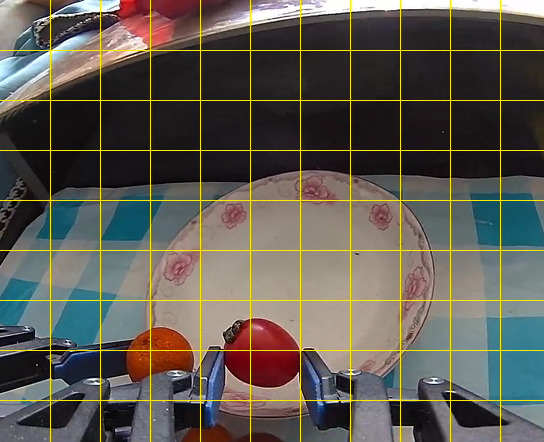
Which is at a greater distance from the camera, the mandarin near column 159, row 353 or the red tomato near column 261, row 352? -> mandarin
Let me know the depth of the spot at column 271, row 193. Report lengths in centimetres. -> 28.8
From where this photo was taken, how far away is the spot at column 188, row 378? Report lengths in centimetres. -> 9.8
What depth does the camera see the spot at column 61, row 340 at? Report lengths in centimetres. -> 16.0
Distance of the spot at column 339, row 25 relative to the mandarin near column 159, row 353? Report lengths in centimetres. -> 22.0
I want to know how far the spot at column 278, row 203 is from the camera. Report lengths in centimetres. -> 28.7
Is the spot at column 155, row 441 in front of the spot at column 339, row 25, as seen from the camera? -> Yes.
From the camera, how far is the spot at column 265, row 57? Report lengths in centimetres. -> 25.2
